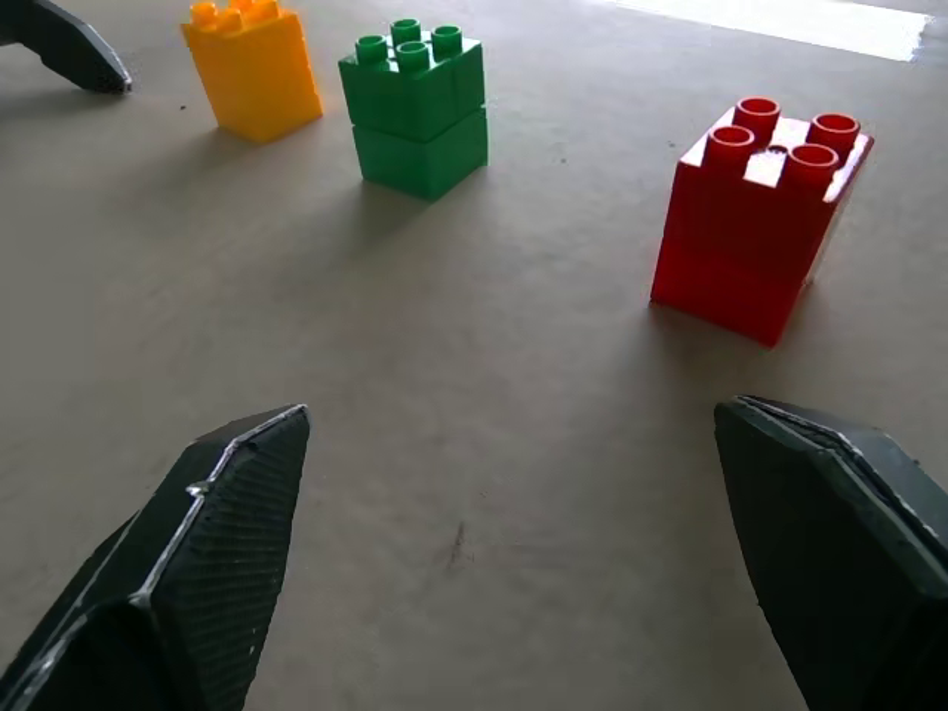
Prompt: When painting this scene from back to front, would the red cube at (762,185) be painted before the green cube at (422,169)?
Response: no

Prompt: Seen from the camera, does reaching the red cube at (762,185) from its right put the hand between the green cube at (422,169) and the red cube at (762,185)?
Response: no

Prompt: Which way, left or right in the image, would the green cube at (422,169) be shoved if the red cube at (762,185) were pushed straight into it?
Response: left

